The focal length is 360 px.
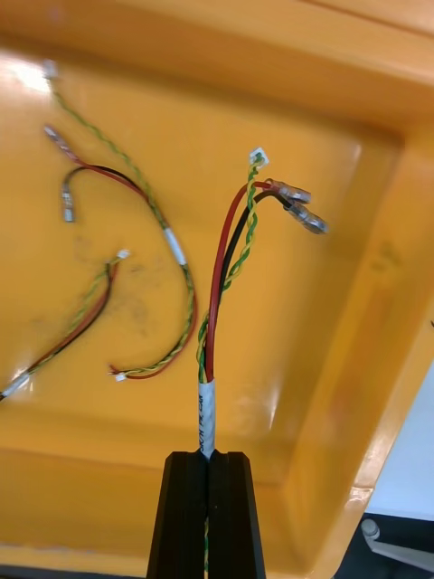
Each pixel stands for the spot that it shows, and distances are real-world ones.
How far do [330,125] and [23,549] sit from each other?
1.000ft

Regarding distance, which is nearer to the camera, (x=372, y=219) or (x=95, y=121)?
(x=95, y=121)

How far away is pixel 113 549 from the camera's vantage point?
21.9 cm

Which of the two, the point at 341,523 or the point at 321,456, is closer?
the point at 341,523

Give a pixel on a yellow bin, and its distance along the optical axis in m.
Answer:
[343, 298], 0.235 m

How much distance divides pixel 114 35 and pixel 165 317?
15.1 centimetres

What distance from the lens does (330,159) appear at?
0.204 meters

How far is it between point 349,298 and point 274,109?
125mm

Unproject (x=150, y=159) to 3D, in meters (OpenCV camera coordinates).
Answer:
(-0.033, -0.072, 0.199)

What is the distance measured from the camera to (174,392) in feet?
0.822

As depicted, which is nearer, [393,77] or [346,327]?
[393,77]

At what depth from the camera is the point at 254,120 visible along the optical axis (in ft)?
0.642

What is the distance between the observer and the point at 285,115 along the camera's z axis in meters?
0.196

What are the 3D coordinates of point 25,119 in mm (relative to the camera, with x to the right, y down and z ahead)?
(-98, -91, 189)

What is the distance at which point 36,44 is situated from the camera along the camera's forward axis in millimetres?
178

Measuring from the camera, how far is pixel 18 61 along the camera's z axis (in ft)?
0.592

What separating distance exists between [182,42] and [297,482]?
0.937 ft

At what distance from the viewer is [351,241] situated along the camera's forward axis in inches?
8.72
